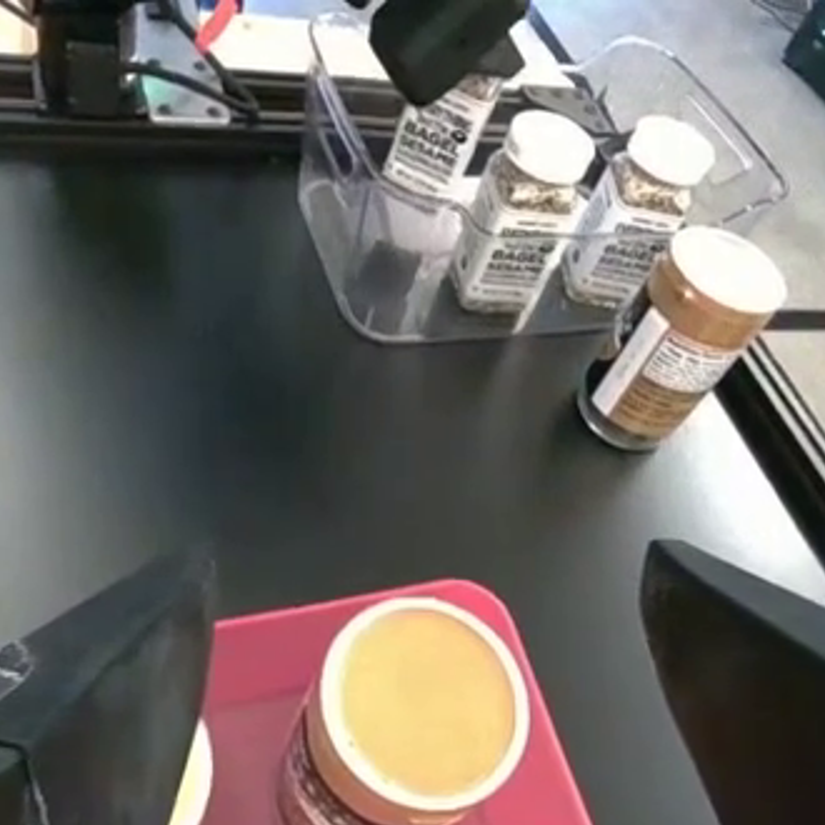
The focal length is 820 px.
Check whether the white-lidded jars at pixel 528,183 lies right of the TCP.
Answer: yep
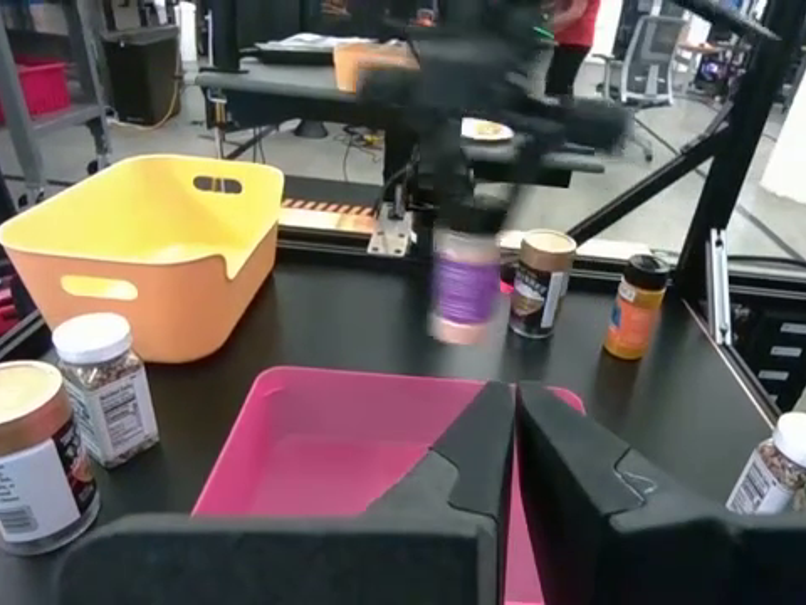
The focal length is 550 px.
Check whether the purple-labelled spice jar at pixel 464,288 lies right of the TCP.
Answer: nope
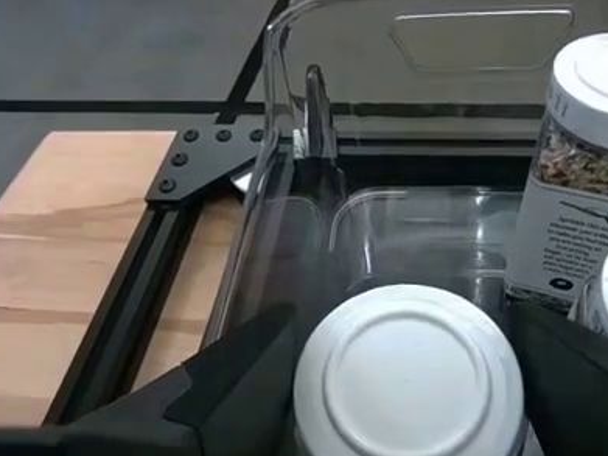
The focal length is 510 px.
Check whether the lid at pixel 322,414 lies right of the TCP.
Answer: nope
